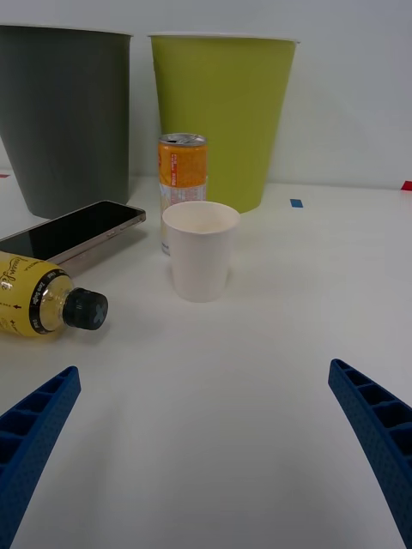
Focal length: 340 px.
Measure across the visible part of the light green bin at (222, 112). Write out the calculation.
Physical size ≈ 16.8 cm
Edge pixels: (160, 121), (277, 126)
Size in pixels = √((277 − 160)² + (126 − 121)²) = 117 px
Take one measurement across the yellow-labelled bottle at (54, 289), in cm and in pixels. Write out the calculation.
Physical size ≈ 5.5 cm
Edge pixels: (54, 263), (54, 332)
Size in pixels = 332 − 263 = 69 px
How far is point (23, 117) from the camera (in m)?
0.398
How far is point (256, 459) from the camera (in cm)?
20.8
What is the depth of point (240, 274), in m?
0.383
